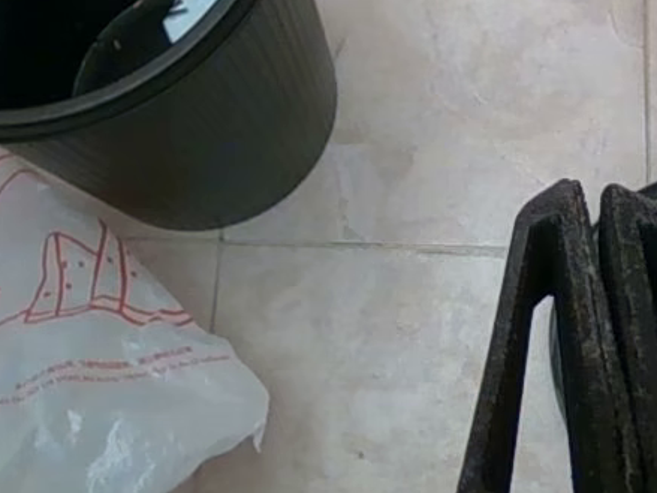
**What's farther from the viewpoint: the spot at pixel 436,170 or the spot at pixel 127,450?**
spot at pixel 436,170

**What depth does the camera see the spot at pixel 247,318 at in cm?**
68.8

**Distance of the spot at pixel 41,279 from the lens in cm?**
61.0

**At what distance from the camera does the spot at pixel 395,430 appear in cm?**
65.1

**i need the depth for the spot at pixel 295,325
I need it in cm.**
68.1

